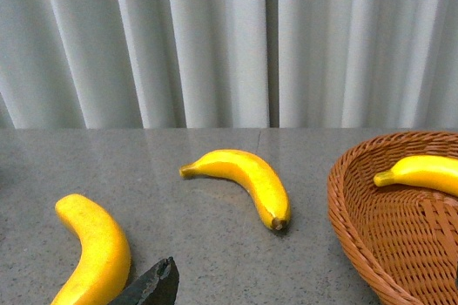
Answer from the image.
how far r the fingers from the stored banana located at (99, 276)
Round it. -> ~22 centimeters
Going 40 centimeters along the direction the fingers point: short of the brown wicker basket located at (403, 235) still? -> No
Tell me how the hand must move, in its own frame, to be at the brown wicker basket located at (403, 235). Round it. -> Right: 11 centimeters; down: 14 centimeters; forward: 20 centimeters
